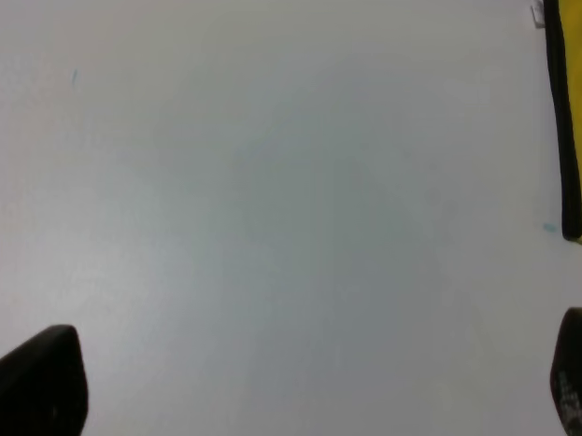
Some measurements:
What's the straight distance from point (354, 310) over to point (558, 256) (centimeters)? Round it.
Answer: 14 centimeters
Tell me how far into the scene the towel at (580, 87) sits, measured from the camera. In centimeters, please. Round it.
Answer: 40 centimeters
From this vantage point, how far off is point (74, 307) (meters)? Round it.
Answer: 0.34 meters
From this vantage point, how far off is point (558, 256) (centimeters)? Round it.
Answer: 37 centimeters
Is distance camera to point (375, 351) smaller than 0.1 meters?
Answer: no
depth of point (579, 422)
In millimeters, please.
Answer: 98 millimeters
